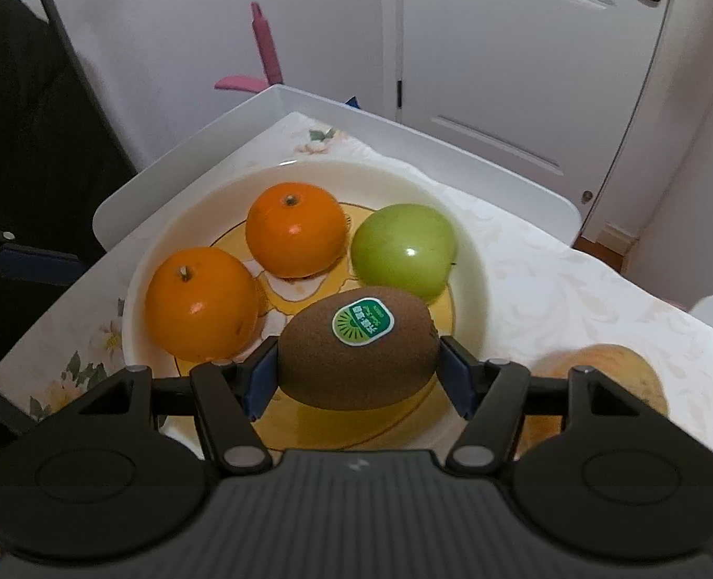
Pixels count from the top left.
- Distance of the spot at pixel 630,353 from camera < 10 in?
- Yes
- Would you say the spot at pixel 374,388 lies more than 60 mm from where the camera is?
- Yes
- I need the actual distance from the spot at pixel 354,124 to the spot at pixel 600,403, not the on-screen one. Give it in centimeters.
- Around 26.7 cm.
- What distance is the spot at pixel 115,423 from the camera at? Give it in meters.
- 0.061 m or so.
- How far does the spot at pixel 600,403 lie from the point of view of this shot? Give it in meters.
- Roughly 0.076 m.
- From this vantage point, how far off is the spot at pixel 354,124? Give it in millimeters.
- Its depth is about 285 mm.
